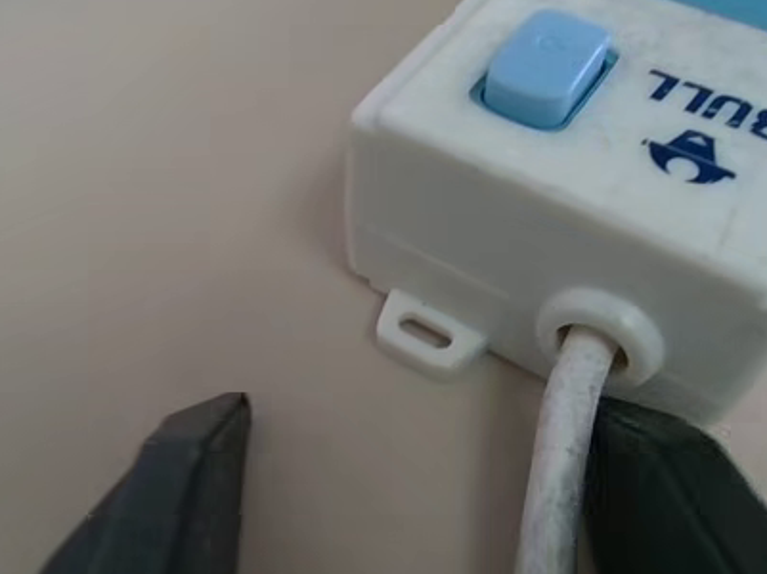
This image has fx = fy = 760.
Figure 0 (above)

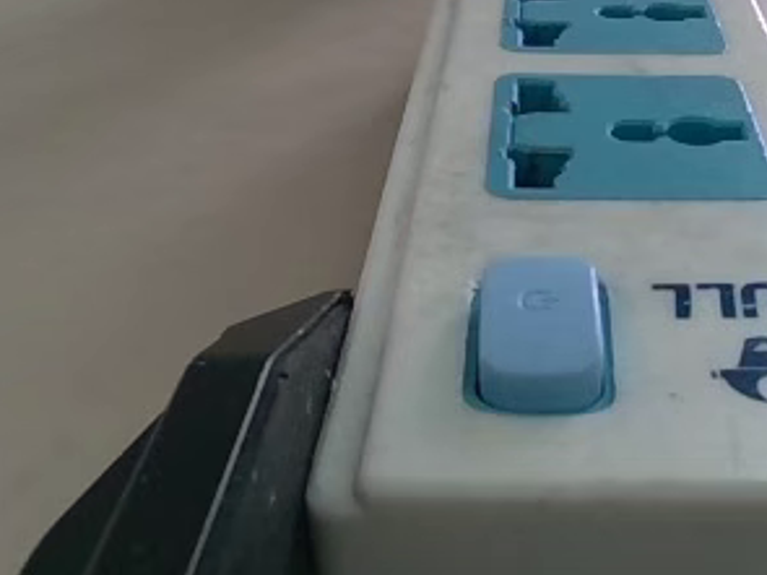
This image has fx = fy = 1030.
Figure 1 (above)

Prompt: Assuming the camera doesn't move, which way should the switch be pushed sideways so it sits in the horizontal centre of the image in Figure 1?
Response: Left.

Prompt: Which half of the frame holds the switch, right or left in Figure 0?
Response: Right.

